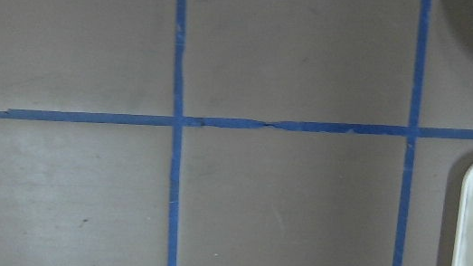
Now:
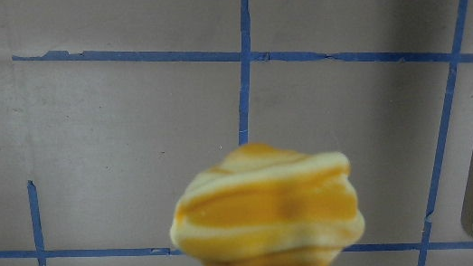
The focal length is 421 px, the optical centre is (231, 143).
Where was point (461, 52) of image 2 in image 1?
[419, 125]
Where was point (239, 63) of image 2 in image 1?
[170, 128]
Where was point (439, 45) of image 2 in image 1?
[394, 117]
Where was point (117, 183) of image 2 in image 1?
[35, 252]
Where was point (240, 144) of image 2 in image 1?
[170, 216]
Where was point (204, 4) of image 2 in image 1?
[135, 66]
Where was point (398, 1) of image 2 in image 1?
[344, 69]
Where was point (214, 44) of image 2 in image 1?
[145, 107]
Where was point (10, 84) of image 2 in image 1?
out of view
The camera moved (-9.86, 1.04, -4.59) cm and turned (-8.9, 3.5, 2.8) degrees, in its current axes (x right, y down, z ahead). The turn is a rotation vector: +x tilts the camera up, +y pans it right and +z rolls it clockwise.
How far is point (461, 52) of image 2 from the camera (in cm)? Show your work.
Same point in image 1: (419, 125)
Lens distortion: small
Corrected for the turn = (419, 125) rotated by (8.9, -3.5, -2.8) degrees = (390, 51)
Disparity in x = 390 - 461 = -71 px
Pixels from centre = 390 - 231 = 159 px
Depth = (focal length * move right - pixels from centre * move ahead) / disparity = (421 * (-9.86) - 159 * (-4.59)) / (-71) = (-4151.06 - (-729.81)) / (-71) = -3421.25 / (-71) = 48.2 cm
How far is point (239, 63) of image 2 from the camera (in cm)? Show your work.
Same point in image 1: (170, 128)
Lens distortion: small
Corrected for the turn = (170, 128) rotated by (8.9, -3.5, -2.8) degrees = (140, 65)
Disparity in x = 140 - 239 = -99 px
Pixels from centre = 140 - 231 = -91 px
Depth = (focal length * move right - pixels from centre * move ahead) / disparity = (421 * (-9.86) - (-91) * (-4.59)) / (-99) = (-4151.06 - 417.69) / (-99) = -4568.75 / (-99) = 46.1 cm
